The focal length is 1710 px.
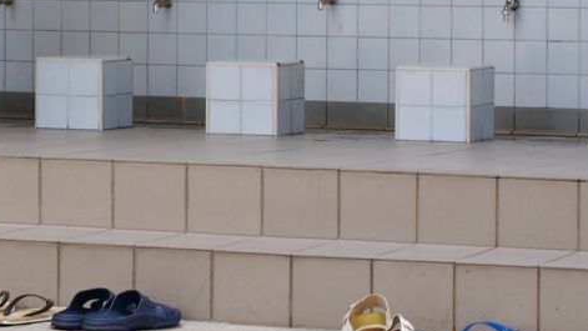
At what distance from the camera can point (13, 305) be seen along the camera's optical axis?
784 centimetres

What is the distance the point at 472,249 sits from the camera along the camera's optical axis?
7.78 meters

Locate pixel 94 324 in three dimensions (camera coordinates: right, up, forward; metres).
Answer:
(-0.87, -0.69, 7.44)

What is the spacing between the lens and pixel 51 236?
828 centimetres

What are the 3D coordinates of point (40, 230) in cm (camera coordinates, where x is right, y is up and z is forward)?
(-126, -32, 850)

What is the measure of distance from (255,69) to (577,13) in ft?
7.06

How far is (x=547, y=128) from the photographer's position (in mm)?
11253

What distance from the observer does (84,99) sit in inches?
443

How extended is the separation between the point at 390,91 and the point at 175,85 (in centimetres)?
158

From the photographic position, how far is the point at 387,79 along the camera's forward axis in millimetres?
11626

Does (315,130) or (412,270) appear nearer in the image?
(412,270)

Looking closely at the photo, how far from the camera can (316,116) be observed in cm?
1184

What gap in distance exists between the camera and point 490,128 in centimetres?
1067

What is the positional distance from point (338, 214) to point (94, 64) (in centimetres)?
350

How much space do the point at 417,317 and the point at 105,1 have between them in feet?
18.0

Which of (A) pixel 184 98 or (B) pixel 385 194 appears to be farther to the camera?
(A) pixel 184 98

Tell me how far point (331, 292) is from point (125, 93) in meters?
4.26

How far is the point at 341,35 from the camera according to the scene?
11725mm

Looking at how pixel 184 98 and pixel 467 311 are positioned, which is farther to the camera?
pixel 184 98

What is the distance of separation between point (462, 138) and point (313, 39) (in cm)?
182

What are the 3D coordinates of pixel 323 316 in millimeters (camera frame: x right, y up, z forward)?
(134, -673, 7619)
